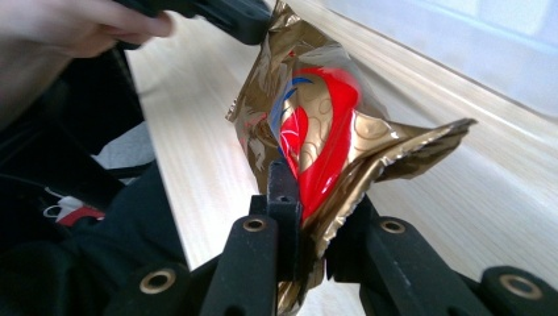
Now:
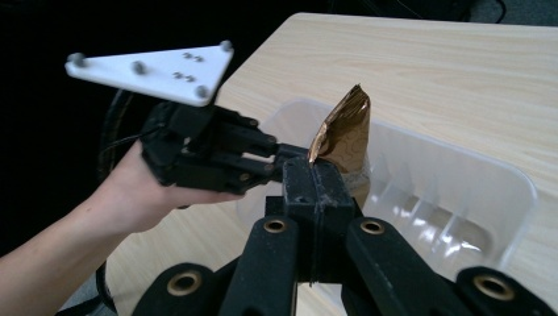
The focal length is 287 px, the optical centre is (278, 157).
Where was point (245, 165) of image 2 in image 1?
moved
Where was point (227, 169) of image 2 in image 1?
moved
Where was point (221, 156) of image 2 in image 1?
moved
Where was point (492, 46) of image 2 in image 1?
out of view
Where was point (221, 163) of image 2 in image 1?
moved
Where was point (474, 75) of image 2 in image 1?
out of view
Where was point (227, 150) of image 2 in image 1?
moved
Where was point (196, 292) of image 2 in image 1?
on the gripper
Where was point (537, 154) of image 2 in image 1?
out of view
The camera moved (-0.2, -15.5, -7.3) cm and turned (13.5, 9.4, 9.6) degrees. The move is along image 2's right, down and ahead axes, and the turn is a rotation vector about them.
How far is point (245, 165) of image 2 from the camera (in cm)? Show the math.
In image 1: it moved, so can't triangulate
Depth ≈ 21.2 cm
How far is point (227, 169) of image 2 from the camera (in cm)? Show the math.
In image 1: it moved, so can't triangulate
Depth ≈ 20.7 cm
